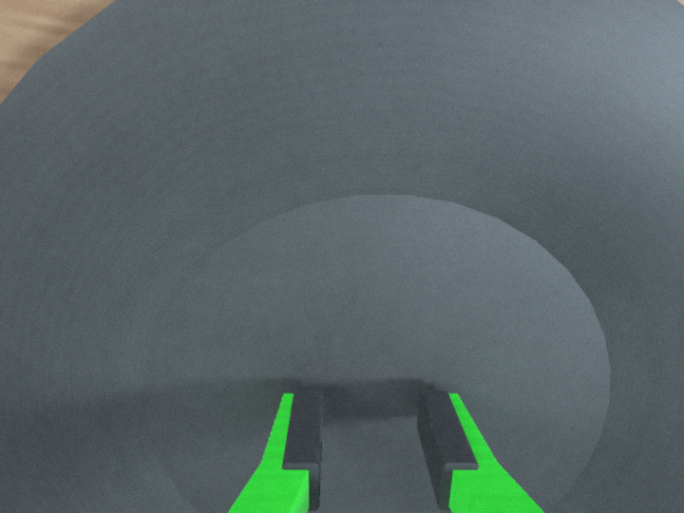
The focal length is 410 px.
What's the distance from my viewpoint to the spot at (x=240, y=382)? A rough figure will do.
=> 0.12 m
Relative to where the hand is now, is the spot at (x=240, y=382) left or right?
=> Left
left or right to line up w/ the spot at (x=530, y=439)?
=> Right
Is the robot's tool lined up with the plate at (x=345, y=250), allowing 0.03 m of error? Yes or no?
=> No
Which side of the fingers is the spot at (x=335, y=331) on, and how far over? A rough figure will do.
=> 0.01 m left
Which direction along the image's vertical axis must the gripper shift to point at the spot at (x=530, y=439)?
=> Down
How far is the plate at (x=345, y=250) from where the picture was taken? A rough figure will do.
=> 0.10 m
